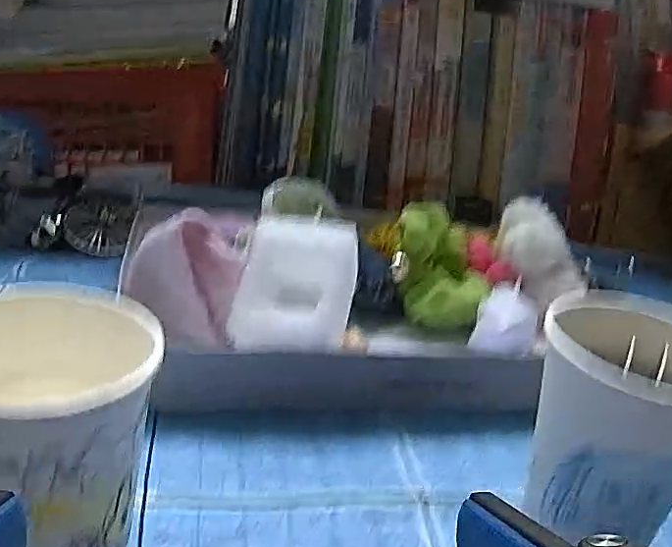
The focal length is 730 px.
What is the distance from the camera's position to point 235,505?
0.888 feet

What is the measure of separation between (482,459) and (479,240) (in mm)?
194

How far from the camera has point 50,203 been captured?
54.5 cm

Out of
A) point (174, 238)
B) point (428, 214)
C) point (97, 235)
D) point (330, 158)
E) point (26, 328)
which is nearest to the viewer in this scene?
point (26, 328)

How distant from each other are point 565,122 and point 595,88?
0.05m

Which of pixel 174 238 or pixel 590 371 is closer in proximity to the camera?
pixel 590 371

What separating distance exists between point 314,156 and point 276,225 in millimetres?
314

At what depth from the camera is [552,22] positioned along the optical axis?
2.135 feet

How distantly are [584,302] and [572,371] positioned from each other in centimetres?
5.0

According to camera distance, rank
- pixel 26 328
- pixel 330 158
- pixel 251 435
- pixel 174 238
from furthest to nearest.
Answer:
pixel 330 158, pixel 174 238, pixel 251 435, pixel 26 328

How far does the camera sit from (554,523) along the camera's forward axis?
0.814 ft

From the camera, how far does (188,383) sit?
0.32m

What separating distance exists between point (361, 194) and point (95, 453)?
517 mm

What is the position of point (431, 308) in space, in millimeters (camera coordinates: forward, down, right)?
(425, 20, 56)

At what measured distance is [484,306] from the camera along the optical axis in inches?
15.88

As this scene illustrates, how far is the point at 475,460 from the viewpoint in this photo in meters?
0.32

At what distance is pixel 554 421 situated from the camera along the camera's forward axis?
0.796 feet

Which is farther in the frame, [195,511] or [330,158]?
[330,158]

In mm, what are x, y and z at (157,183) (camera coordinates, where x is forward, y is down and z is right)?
(593, -76, -147)

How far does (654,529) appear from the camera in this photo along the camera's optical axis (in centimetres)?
24.2

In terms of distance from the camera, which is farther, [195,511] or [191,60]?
[191,60]

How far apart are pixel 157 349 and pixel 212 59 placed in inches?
16.32

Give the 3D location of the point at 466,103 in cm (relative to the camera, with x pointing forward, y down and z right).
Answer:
(67.4, -16.0, 12.5)
